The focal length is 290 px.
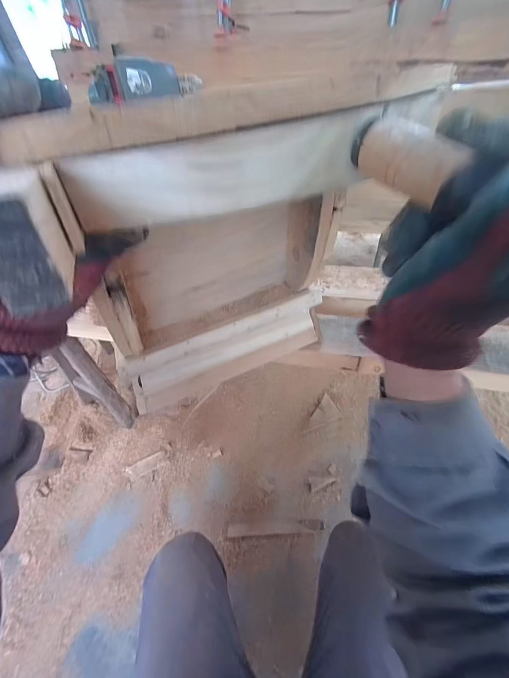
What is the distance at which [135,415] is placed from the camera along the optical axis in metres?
1.109

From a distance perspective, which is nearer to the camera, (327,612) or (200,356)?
(200,356)

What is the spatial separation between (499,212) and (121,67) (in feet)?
2.288

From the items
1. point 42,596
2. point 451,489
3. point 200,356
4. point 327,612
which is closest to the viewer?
point 451,489

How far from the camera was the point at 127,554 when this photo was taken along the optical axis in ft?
2.859

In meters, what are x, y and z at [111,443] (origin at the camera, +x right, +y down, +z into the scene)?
(-0.531, 0.388, 1.084)

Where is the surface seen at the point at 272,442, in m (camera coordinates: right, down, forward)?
(0.067, 0.379, 1.064)

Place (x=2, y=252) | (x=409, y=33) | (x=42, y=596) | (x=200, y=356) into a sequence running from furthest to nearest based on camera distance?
1. (x=409, y=33)
2. (x=42, y=596)
3. (x=200, y=356)
4. (x=2, y=252)

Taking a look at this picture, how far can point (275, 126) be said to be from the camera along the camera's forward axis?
0.159 meters

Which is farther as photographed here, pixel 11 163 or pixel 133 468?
pixel 133 468

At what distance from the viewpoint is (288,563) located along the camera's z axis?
82.7 cm

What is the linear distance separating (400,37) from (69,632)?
1973 millimetres

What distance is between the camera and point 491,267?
0.126 meters

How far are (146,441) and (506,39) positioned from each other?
171.7 cm

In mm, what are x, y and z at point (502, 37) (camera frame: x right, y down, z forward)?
(728, -884, 854)

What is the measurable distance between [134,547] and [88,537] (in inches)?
6.11

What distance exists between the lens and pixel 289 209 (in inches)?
17.42

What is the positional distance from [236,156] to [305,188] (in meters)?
0.047

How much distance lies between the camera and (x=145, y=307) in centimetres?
45.9

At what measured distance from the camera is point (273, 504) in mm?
923

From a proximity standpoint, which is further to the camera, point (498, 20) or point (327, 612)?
point (498, 20)

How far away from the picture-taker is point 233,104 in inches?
5.88

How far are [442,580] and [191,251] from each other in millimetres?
429
